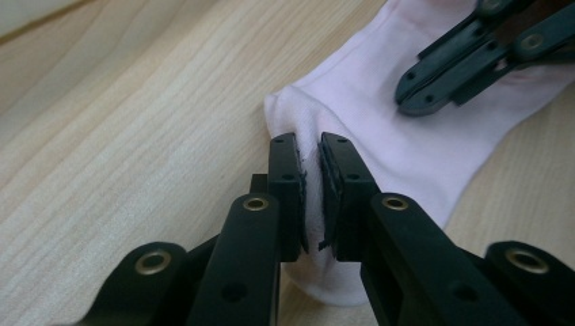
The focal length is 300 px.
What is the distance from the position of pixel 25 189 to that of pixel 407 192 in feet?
0.45

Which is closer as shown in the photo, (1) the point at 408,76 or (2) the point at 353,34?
(1) the point at 408,76

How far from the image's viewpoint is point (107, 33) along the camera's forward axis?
13.8cm

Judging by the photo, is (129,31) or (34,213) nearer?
(34,213)

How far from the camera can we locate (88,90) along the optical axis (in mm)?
124

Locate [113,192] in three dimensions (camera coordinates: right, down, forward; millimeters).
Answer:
(-64, 11, 107)

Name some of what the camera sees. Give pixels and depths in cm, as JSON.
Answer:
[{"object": "pale pink sock", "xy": [379, 136], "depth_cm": 12.1}]

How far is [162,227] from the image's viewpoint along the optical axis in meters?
0.10

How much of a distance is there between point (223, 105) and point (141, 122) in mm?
34

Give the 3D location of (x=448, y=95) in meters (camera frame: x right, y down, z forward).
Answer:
(0.065, -0.027, 0.119)

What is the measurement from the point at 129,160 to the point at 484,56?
0.14 metres

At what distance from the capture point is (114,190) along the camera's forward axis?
10.8 cm

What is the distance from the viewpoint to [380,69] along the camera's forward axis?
0.14 m

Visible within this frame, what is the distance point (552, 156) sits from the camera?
0.14 m

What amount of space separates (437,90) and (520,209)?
67 millimetres

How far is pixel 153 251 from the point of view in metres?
0.06

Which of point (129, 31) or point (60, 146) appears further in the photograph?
point (129, 31)

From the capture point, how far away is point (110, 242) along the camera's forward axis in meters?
0.10
